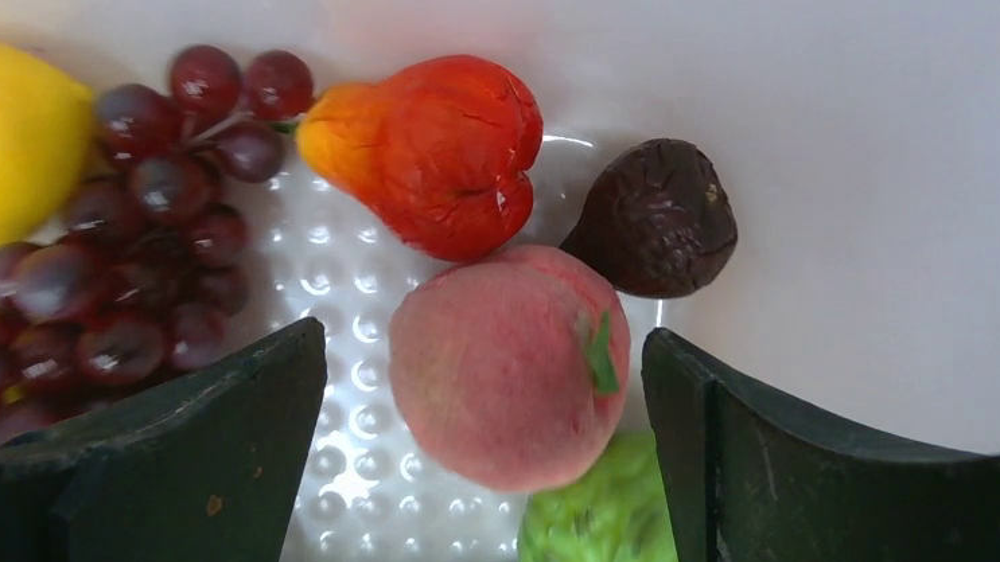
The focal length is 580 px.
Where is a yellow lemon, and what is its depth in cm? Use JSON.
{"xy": [14, 104], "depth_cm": 15.5}
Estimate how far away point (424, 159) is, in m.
0.152
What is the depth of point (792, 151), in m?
0.212
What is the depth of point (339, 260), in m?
0.206
